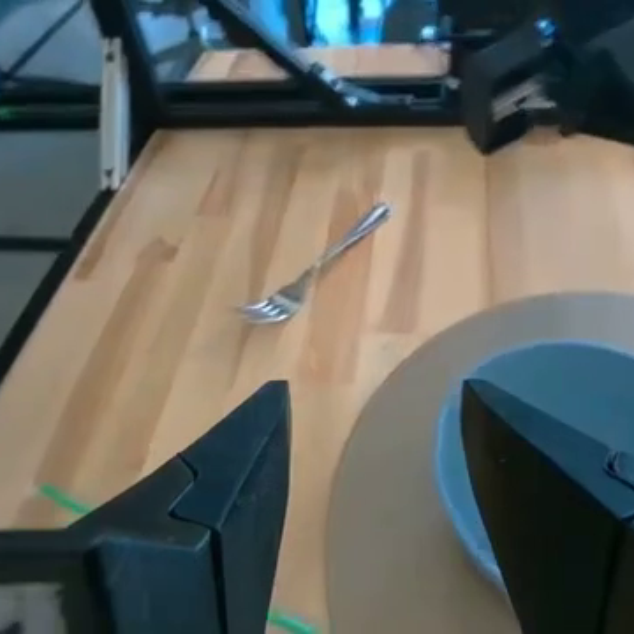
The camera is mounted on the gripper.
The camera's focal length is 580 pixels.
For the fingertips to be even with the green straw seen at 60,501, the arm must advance 0.206 m.
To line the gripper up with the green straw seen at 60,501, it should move 0.188 m left and 0.188 m down.
